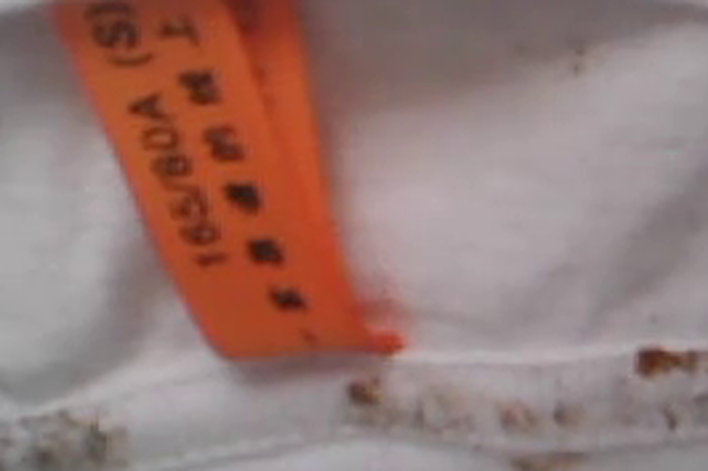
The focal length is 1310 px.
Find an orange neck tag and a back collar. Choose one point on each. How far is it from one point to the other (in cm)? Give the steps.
Orange neck tag: pixel (238, 176), depth ~ 10.2 cm
Back collar: pixel (517, 456), depth ~ 11.6 cm
Difference across the image ~ 3.4 cm
Depth difference = 11.6 - 10.2 = 1.4 cm
Straight-line distance = sqrt(difference across the image**2 + depth difference**2) = sqrt(3.4**2 + 1.4**2) = 3.7 cm
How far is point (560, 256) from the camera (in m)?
0.108
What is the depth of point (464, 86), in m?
0.104
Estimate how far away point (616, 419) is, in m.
0.113
